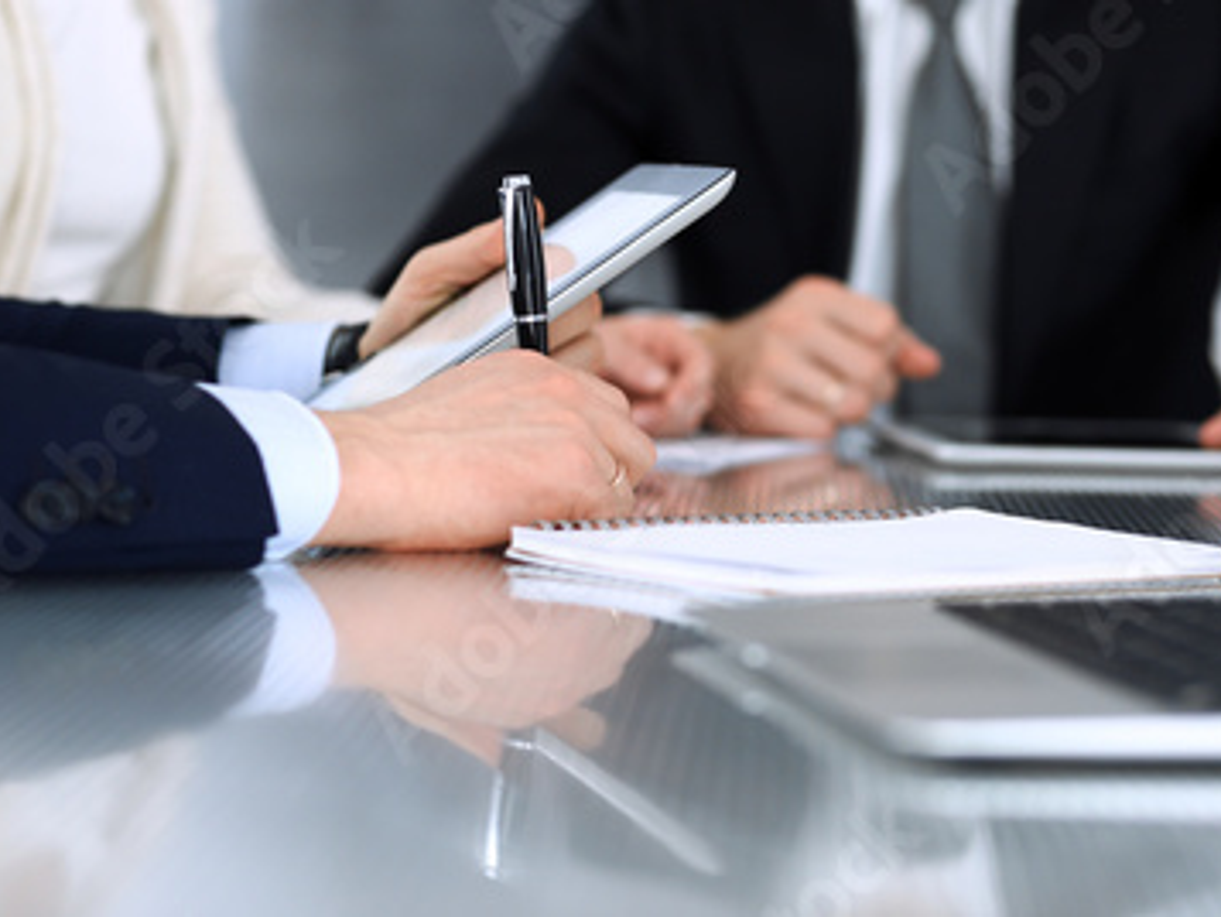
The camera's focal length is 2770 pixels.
physical length of the pen clip at <511, 224> (mm):
41
camera-to-pen clip at <511, 224> distance (mm):
968
